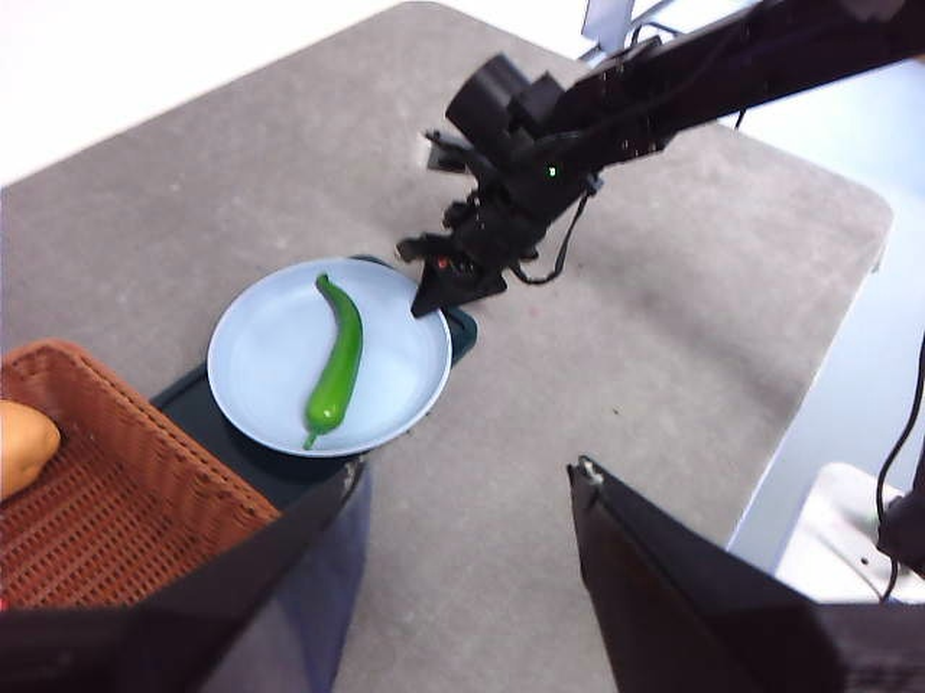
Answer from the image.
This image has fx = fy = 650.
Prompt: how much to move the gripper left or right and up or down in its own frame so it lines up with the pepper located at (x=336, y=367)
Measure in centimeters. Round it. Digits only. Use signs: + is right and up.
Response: (-12, -14)

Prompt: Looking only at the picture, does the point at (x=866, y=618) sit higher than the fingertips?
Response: no

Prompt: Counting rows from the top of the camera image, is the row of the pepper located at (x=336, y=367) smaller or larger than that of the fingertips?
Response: smaller

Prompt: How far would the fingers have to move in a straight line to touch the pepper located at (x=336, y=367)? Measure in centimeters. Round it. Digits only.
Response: 44

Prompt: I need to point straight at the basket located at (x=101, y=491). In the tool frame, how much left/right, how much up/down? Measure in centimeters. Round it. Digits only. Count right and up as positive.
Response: (-27, -19)

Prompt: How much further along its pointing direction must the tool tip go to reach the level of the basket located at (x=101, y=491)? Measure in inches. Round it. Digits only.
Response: 12

